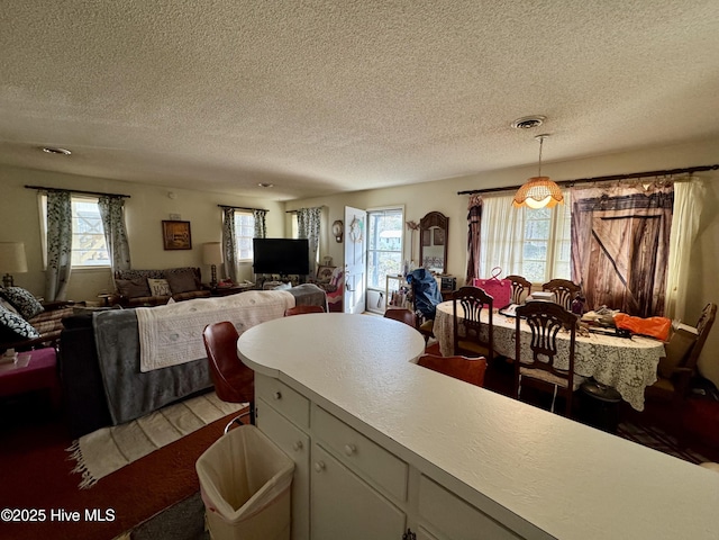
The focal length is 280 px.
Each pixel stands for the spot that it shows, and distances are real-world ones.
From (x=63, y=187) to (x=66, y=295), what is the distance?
5.33 ft

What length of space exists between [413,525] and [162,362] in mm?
2299

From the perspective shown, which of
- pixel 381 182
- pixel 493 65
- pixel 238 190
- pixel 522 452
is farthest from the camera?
pixel 238 190

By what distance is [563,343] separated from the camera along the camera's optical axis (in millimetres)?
2016

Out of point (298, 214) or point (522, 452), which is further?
point (298, 214)

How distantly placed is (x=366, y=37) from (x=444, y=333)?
7.57ft

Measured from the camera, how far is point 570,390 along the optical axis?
1914 millimetres

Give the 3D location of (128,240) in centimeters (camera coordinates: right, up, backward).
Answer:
(-392, 51, -481)

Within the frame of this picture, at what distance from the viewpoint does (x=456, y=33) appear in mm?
1301

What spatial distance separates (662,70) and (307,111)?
2121 mm

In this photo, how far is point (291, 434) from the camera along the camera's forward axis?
1.12 meters

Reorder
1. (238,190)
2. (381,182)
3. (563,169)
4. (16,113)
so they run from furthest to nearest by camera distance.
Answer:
(238,190) → (381,182) → (563,169) → (16,113)

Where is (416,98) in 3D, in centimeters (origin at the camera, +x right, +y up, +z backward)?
(38, 114, -189)

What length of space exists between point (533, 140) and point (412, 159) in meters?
1.18

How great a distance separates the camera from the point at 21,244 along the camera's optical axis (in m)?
3.54

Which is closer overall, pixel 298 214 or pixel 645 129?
pixel 645 129

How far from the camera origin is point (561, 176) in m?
3.30

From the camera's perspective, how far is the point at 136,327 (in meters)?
2.15

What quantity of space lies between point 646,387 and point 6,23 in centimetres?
407

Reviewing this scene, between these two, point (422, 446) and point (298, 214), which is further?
point (298, 214)

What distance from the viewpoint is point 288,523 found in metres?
1.16

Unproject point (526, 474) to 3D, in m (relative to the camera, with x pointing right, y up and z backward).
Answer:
(0.37, -0.45, -0.63)

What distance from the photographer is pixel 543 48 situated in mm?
1394
